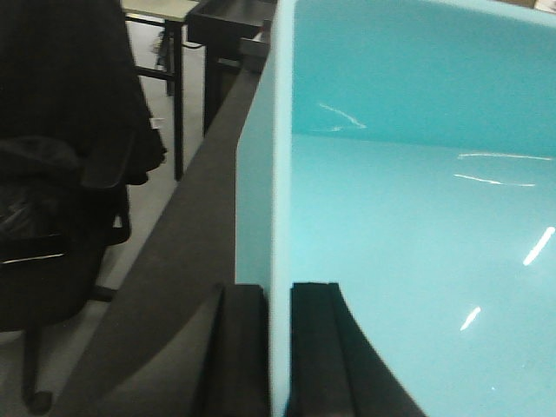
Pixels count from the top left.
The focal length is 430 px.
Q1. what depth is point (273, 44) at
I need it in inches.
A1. I'd say 5.2 inches.

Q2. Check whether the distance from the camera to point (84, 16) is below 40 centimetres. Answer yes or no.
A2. no

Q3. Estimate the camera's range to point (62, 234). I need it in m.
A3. Depth: 0.938 metres.

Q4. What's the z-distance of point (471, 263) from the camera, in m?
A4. 0.220 metres, roughly.

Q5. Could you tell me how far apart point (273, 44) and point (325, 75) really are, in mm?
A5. roughly 56 millimetres

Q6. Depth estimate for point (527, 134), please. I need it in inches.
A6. That's 9.1 inches.

